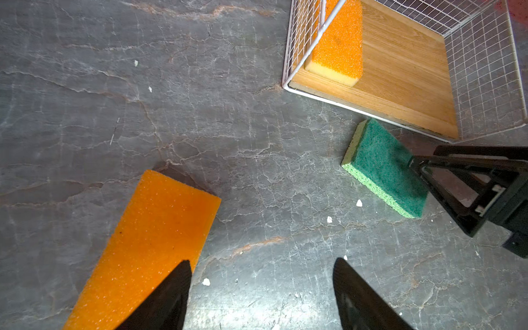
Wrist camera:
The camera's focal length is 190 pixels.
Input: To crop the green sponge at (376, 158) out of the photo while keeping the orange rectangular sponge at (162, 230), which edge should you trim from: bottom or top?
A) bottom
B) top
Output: B
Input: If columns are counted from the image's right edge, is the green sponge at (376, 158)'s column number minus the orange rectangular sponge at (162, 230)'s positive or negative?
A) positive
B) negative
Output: B
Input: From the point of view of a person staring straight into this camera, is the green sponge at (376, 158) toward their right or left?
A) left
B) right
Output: A
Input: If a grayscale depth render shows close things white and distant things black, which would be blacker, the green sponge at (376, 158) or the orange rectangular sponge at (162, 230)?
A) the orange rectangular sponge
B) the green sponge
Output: B
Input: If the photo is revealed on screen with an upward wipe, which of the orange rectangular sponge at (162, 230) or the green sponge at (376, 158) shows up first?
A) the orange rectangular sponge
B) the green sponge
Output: A
